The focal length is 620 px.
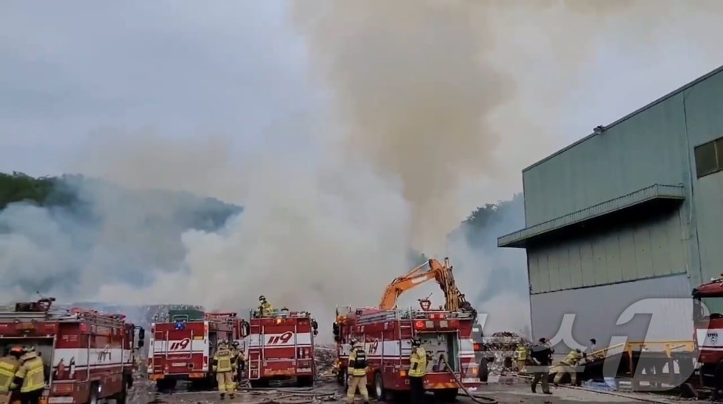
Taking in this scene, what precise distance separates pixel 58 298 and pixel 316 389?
19647mm

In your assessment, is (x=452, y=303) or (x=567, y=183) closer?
(x=452, y=303)

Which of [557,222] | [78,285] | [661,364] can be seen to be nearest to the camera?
[661,364]

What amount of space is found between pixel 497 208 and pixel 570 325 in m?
19.7

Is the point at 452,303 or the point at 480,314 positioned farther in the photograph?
the point at 480,314

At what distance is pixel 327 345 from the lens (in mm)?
36562

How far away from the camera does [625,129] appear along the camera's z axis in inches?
991

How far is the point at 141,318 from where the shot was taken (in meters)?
34.5

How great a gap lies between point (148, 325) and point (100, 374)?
22412 mm

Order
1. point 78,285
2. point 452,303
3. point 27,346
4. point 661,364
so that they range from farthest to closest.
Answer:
1. point 78,285
2. point 452,303
3. point 661,364
4. point 27,346

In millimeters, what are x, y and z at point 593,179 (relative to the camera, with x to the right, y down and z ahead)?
(10129, -965, 27109)

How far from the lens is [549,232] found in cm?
2892

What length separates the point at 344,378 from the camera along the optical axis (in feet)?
69.1

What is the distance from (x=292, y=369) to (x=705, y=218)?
48.5ft

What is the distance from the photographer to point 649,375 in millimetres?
18344

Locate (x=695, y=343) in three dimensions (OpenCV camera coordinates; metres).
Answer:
(8.24, 3.49, 15.33)

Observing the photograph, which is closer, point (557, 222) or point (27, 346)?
point (27, 346)

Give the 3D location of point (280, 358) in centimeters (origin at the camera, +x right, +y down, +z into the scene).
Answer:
(-260, 498, 1983)

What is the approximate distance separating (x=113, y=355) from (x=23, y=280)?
20042 millimetres

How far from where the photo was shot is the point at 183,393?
1945cm

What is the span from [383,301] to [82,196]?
63.2 feet

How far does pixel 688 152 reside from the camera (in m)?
21.9

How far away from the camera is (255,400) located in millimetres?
16078
